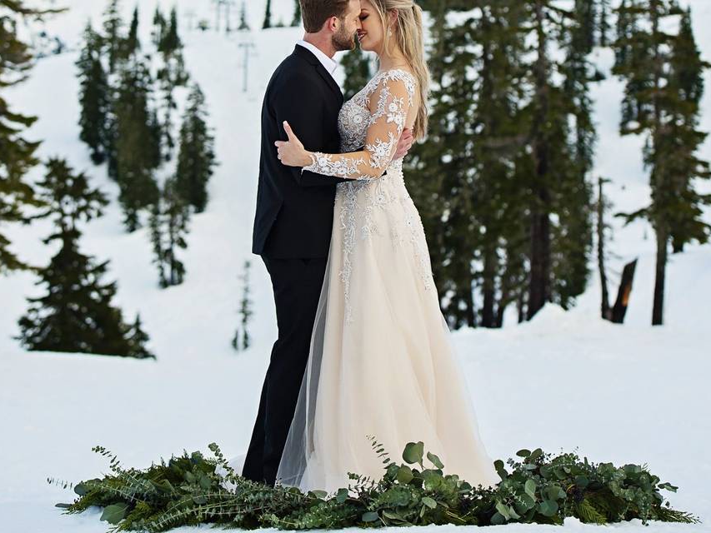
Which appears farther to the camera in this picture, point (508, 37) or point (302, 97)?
point (508, 37)

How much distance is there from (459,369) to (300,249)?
4.18 ft

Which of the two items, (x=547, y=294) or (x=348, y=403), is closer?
(x=348, y=403)

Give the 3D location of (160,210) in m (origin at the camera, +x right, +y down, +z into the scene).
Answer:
(-15.09, -4.35, 63.80)

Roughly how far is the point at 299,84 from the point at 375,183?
77 cm

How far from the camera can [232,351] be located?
51462 mm

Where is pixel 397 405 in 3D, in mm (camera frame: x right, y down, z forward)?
(244, 814, 4855)

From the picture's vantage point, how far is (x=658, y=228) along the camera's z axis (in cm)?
2390

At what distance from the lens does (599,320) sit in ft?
65.1

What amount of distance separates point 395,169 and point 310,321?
1076 millimetres

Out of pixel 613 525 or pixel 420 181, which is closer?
pixel 613 525

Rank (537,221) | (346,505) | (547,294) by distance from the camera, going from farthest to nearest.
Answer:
(547,294), (537,221), (346,505)

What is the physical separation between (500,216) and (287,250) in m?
23.2

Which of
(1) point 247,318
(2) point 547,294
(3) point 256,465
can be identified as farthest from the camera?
(1) point 247,318

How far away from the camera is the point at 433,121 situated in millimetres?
27851

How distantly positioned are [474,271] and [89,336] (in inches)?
546

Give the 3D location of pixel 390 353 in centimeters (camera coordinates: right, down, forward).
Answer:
(21, 51, 488)

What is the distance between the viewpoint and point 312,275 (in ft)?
16.4

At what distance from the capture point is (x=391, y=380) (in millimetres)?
4847

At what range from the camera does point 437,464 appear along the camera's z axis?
14.5 ft

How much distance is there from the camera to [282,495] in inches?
177

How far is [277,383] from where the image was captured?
16.5 feet

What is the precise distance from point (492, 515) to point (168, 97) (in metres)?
74.3
